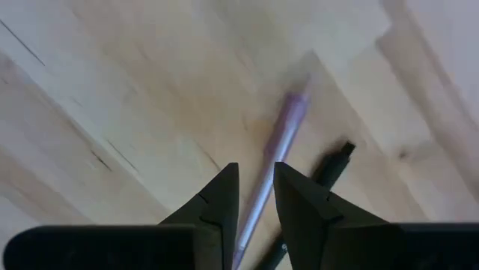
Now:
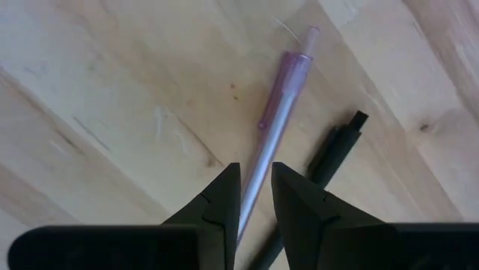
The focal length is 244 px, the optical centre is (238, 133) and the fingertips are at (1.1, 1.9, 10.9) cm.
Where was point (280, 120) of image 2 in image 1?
[283, 147]
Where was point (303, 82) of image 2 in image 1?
[303, 116]
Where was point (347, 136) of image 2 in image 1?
[339, 161]
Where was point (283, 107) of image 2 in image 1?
[286, 136]
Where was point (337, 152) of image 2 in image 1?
[330, 175]
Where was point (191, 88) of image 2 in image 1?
[209, 120]
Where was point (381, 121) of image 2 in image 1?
[367, 149]
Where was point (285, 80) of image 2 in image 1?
[288, 115]
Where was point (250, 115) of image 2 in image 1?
[257, 143]
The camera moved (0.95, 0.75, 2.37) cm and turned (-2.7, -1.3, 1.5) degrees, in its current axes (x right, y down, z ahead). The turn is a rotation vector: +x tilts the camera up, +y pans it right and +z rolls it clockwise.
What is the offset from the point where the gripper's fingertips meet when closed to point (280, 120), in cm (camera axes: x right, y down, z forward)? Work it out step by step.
In image 1: (283, 147)
Lens distortion: small
Without the rotation = (283, 147) rotated by (2.7, 1.3, -1.5) degrees = (289, 134)
Shift in y = 134 - 120 = 14 px
Pixels from centre = 134 - 133 = 1 px
Depth = (focal length * move down - pixels from centre * move ahead) / shift = (244 * 0.75 - 1 * 2.37) / 14 = (183 - 2.37) / 14 = 180.63 / 14 = 12.9 cm
Right of the camera = (x - centre x) * depth / focal length = (280 - 238) * 12.9 / 244 = 2.2 cm
Down from the camera = (y - centre y) * depth / focal length = (120 - 133) * 12.9 / 244 = -0.7 cm
From the fingertips = (right, down, depth) - fingertips = (2.2, -0.7, 12.9) - (1.1, 1.9, 10.9) = (1.1, -2.6, 2.0) cm
Would closing now pinch that exact spot? no
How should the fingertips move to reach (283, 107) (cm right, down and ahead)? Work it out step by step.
In image 1: (286, 136)
Lens distortion: small
Without the rotation = (286, 136) rotated by (2.7, 1.3, -1.5) degrees = (292, 123)
Shift in y = 123 - 107 = 16 px
Pixels from centre = 123 - 133 = -10 px
Depth = (focal length * move down - pixels from centre * move ahead) / shift = (244 * 0.75 - (-10) * 2.37) / 16 = (183 - (-23.7)) / 16 = 206.7 / 16 = 12.9 cm
Right of the camera = (x - centre x) * depth / focal length = (283 - 238) * 12.9 / 244 = 2.4 cm
Down from the camera = (y - centre y) * depth / focal length = (107 - 133) * 12.9 / 244 = -1.4 cm
From the fingertips = (right, down, depth) - fingertips = (2.4, -1.4, 12.9) - (1.1, 1.9, 10.9) = (1.3, -3.3, 2.0) cm
Would closing now pinch that exact spot? no
